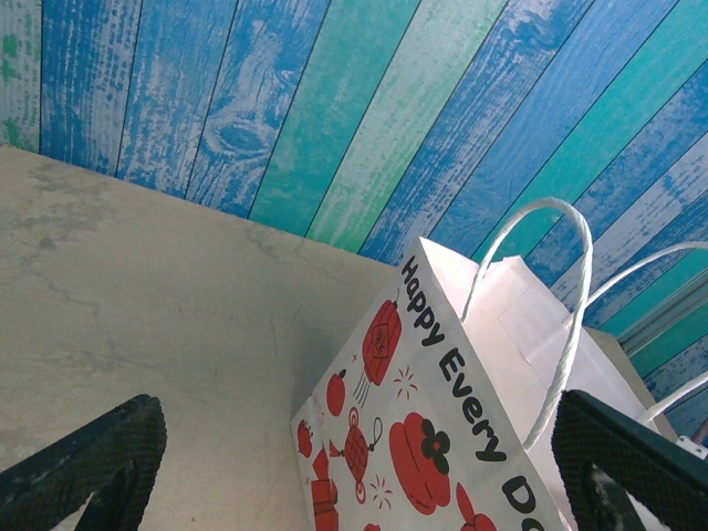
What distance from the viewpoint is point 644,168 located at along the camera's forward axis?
666mm

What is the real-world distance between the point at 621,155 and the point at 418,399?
1.932 feet

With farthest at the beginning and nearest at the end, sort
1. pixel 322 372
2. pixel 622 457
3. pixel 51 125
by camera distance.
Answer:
1. pixel 51 125
2. pixel 322 372
3. pixel 622 457

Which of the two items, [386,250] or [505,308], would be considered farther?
[386,250]

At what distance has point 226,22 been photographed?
495mm

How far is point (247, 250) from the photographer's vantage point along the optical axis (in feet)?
1.98

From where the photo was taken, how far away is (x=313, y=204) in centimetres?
66.4

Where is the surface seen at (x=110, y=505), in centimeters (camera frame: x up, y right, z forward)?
(-4.5, -4.6, 8.1)

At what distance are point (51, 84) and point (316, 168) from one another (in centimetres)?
34.1

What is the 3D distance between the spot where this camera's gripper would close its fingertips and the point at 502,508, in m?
0.15

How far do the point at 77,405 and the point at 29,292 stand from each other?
0.13 m

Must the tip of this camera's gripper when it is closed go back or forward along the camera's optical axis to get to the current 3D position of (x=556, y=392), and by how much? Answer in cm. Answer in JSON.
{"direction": "forward", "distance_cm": 8.5}

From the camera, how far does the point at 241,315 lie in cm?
51.8

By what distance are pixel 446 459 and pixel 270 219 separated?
0.51m

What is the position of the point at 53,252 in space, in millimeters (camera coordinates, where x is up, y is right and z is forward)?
(14, -328, 464)

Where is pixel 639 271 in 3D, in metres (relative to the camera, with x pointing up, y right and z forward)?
(-0.010, 0.541, 0.815)

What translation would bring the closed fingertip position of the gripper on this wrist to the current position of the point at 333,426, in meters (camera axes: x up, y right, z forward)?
(-0.099, -0.019, 0.260)

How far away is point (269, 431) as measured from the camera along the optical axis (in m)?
0.43

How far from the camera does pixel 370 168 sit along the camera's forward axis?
2.083 feet

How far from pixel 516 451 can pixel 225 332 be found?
368 mm

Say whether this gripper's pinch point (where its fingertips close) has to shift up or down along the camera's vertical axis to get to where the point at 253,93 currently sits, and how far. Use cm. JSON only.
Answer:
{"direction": "up", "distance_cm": 25.4}

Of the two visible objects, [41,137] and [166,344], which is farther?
[41,137]

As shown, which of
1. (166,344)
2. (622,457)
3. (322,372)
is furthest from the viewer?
(322,372)

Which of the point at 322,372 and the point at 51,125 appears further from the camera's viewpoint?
the point at 51,125

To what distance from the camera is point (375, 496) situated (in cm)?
28.8

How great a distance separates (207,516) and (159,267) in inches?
11.16

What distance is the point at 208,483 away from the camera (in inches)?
14.66
